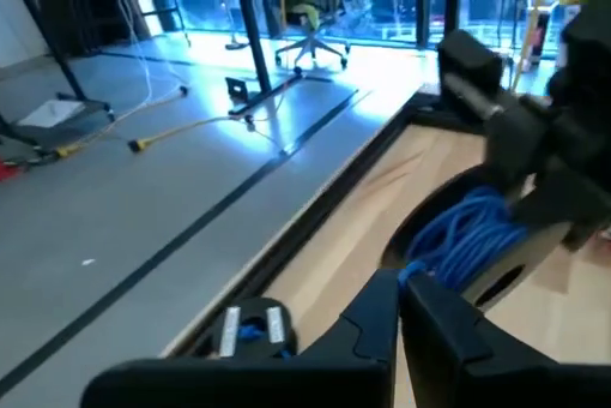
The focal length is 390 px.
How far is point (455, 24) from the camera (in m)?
1.958
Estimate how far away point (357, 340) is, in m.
0.064
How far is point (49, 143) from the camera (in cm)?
255.3
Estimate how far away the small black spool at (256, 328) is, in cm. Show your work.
Real size ≈ 7.0 cm
Edge pixels: (213, 328), (292, 328)
Size in pixels = 292 − 213 = 79 px
Distance = focal length × real size ÷ size in pixels = 390 × 7.0 ÷ 79 = 34.6 cm
